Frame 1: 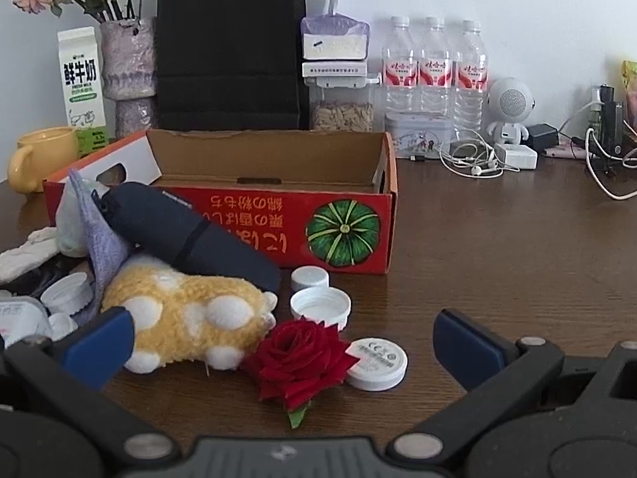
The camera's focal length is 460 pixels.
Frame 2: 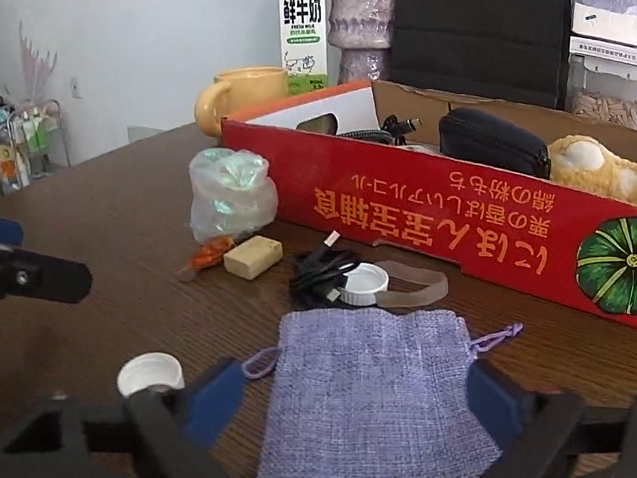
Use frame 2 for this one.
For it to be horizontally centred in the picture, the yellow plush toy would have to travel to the left.
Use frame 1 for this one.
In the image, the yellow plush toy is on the left.
